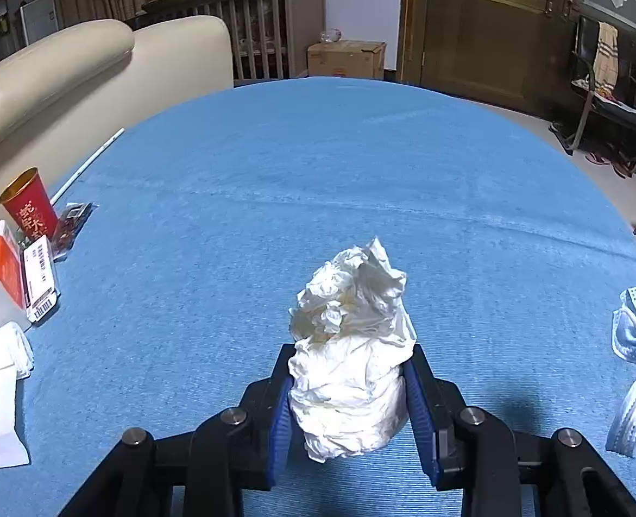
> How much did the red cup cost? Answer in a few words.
Can't tell from the photo.
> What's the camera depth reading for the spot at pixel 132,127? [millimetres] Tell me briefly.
The spot at pixel 132,127 sits about 560 millimetres away.
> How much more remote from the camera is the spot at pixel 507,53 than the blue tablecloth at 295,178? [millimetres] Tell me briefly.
Close to 1462 millimetres.
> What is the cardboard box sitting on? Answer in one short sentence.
The cardboard box is sitting on the floor.
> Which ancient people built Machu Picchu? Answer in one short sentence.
The Inca built Machu Picchu.
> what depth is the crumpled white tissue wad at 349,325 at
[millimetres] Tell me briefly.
I'd say 106 millimetres.
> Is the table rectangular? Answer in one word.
No
